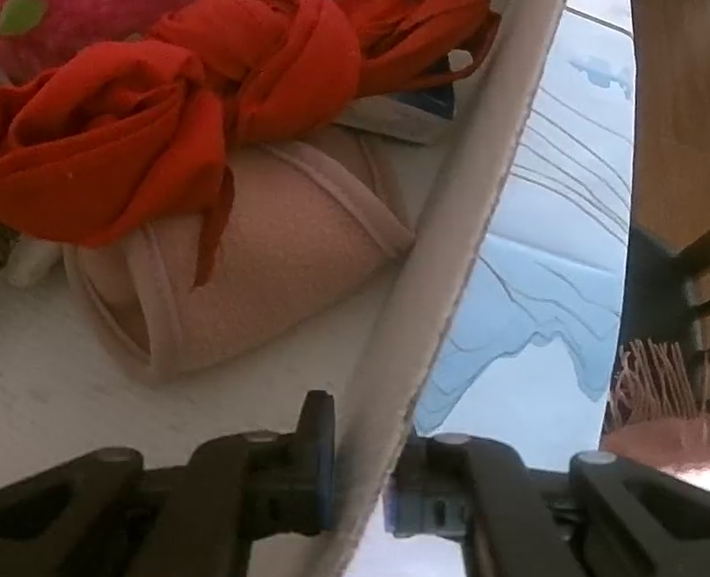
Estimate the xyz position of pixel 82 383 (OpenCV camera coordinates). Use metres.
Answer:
(-0.086, 0.031, 0.199)

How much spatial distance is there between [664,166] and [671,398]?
87.2 cm

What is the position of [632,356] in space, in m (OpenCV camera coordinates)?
(0.231, 0.058, 0.529)

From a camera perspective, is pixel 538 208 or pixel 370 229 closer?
pixel 370 229

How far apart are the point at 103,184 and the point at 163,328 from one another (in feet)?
0.149

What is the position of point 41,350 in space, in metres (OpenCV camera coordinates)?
(-0.101, 0.021, 0.200)

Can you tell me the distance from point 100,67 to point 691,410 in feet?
1.731

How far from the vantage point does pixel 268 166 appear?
0.188m

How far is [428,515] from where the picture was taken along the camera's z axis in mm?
97

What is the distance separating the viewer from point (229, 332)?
0.634 ft

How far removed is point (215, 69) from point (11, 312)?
0.110 meters

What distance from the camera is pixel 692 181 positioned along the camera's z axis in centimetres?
123.6

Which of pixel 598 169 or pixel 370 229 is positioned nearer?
pixel 370 229

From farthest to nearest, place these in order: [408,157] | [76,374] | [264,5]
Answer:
[408,157] → [76,374] → [264,5]

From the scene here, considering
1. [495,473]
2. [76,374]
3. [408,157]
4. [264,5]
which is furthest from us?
[408,157]

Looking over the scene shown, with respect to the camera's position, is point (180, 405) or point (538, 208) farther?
point (538, 208)

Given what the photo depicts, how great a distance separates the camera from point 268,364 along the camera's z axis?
0.710 feet

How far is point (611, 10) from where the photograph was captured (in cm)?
31.1

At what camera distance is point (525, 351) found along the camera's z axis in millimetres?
230

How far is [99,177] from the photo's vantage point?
0.150 metres

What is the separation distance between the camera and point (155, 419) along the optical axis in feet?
0.660

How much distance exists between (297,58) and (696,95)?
1468 mm

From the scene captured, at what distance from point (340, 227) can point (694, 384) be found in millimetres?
461
